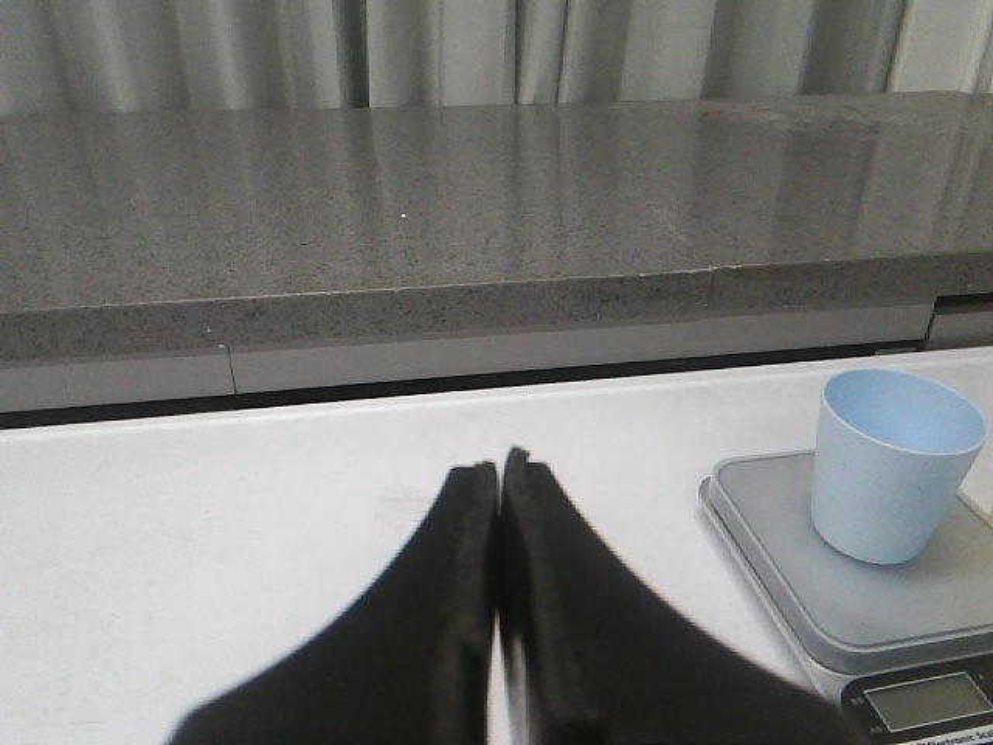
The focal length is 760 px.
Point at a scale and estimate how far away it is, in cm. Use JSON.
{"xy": [891, 643], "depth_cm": 35.8}
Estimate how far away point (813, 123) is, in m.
1.015
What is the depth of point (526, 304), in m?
0.580
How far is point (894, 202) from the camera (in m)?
0.733
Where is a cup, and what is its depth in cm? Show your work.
Pixel: (877, 472)
Endpoints: (836, 549), (922, 378)
Apparent size = √((922 - 836)² + (549 - 378)²) = 191 px
True size ≈ 10.0 cm
Depth = focal length · true size / apparent size = 760 · 10.0 / 191 = 39.8 cm
